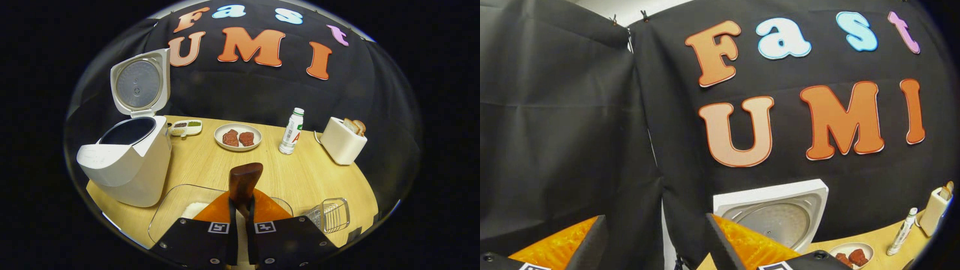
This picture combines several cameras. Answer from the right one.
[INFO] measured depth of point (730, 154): 0.892m
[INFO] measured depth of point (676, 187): 1.012m
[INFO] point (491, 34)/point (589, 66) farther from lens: point (589, 66)
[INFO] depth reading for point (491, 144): 0.254m
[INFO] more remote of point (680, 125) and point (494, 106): point (680, 125)
